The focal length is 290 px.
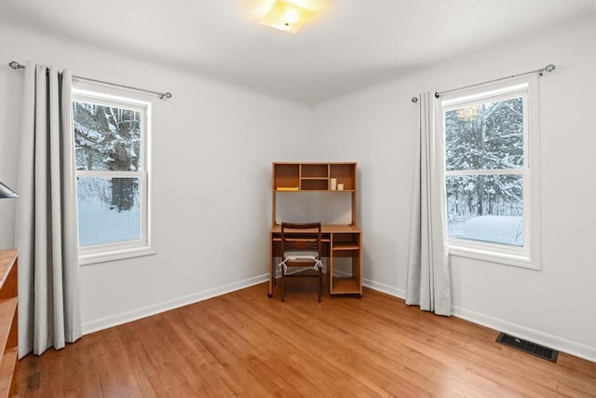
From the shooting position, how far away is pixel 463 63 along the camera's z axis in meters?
2.75

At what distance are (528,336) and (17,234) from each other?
4149mm

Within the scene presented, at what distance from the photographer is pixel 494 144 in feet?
8.91

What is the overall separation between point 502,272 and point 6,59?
14.5 feet

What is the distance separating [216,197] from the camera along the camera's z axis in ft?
11.1

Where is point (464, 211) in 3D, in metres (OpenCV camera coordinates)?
(1.72, 0.13, 2.95)

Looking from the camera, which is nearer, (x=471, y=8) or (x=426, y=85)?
(x=471, y=8)

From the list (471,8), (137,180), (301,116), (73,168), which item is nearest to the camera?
(471,8)

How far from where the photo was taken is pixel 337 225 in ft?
12.9

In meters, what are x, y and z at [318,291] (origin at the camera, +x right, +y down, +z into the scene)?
(0.24, 1.10, 3.40)

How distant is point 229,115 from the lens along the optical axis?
3477 mm

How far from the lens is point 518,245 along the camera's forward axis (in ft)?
8.47

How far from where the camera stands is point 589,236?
7.00ft

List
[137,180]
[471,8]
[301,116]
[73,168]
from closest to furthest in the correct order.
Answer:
[471,8], [73,168], [137,180], [301,116]

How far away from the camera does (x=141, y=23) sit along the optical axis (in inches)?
86.0

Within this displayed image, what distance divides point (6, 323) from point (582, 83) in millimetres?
3871

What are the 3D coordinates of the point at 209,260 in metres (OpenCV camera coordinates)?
(-1.03, 0.72, 3.34)

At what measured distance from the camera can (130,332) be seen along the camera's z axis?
2.55 metres

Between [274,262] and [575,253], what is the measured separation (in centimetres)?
279

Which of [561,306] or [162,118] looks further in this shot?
[162,118]

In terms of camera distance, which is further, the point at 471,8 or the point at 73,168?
the point at 73,168

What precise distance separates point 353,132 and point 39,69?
317cm

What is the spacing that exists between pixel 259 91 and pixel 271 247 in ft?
6.60
